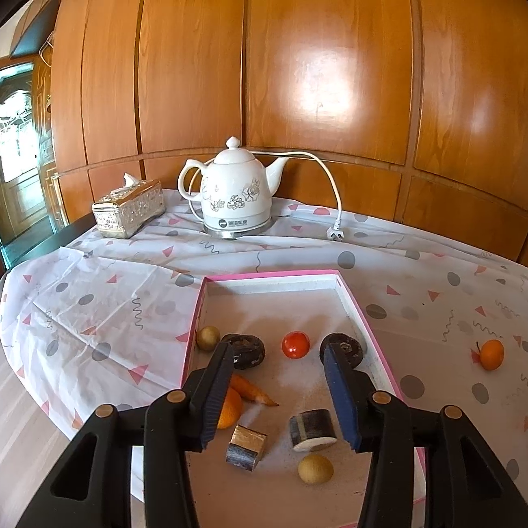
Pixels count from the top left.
Ignore everything else; how wide is the tomato at <296, 345> in centimetres? 2.8 centimeters.
How far does the white kettle at <237, 187> lie from the point of view of this shot in centimetres? 43.5 centimeters.
The patterned cloth at <95, 316> or the small tan fruit at <208, 336>: which one is nearer the camera? The small tan fruit.
